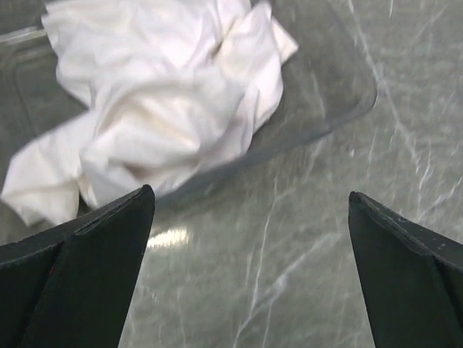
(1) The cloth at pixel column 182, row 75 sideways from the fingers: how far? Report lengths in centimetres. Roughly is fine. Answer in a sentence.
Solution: The side-to-side move that centers the gripper on the cloth at pixel column 182, row 75 is 6 cm left.
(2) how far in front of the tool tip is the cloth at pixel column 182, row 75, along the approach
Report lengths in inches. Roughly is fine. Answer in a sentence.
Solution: In the gripper's forward direction, the gap from the tips to the cloth at pixel column 182, row 75 measures 6 in.
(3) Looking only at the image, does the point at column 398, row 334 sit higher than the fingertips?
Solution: No.
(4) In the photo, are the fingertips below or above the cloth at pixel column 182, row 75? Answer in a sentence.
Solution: In the photo, the fingertips are below the cloth at pixel column 182, row 75.
